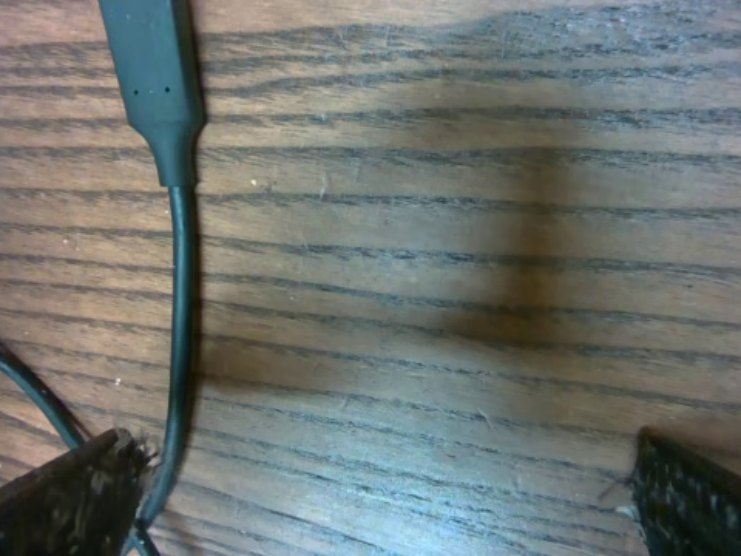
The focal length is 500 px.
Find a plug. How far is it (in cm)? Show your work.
Location: (164, 25)
Opposite edges: (121, 97), (198, 85)
Size in the image = sqrt((198 - 121)^2 + (97 - 85)^2) = 78 px
Physical size ≈ 1.4 cm
Depth = focal length * physical size / size in the image = 500 * 1.4 / 78 = 9.0 cm
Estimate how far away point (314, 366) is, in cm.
10.6
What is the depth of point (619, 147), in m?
0.09
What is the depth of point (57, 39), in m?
0.10
